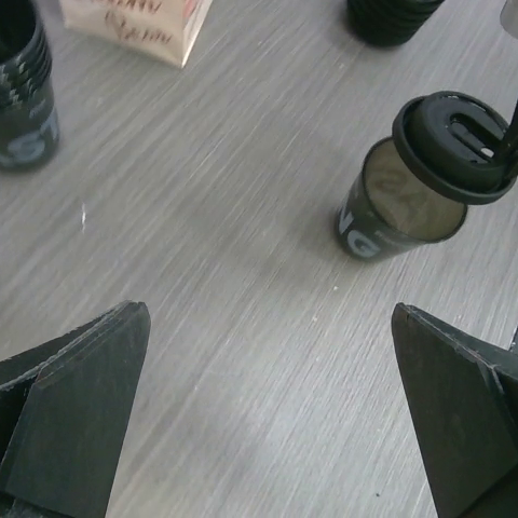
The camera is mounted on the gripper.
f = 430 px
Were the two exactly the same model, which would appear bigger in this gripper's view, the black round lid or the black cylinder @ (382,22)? the black round lid
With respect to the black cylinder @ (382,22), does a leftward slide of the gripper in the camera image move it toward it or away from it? away from it
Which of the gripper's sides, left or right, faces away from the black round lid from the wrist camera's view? left
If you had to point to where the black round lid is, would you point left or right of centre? right
